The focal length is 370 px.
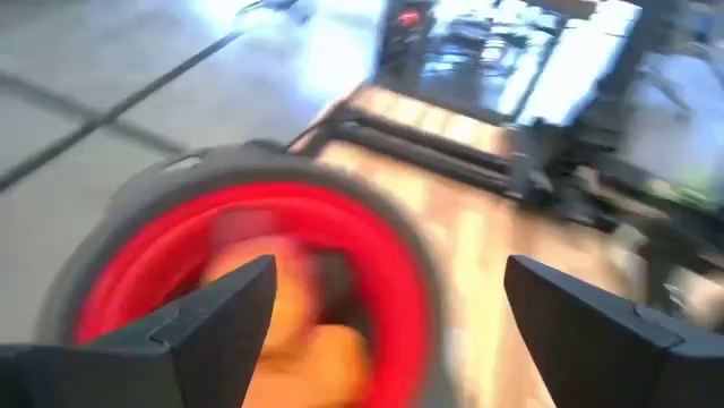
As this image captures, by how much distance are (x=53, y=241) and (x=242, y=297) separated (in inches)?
63.28

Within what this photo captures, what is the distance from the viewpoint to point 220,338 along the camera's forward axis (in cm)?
7.1

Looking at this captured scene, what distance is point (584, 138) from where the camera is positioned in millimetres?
474

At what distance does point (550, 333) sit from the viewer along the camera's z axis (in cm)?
8.5

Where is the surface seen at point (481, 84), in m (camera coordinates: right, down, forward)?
(0.725, -0.764, 2.264)

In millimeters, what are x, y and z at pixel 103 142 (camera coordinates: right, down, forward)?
(-1187, -298, 1650)

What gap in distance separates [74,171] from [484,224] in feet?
5.58

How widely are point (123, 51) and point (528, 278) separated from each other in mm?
2731

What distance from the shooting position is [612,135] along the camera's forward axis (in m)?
0.47

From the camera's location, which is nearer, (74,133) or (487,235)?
(487,235)

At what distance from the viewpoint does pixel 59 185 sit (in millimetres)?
1452

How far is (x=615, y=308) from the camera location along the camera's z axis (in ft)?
0.23

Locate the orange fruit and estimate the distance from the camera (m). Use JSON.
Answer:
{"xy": [311, 339], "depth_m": 0.221}

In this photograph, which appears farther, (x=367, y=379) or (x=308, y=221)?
(x=308, y=221)

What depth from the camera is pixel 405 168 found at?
1.924ft

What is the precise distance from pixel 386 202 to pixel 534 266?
14.2 cm

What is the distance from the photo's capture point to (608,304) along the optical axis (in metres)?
0.07

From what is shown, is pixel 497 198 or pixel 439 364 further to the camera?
pixel 497 198
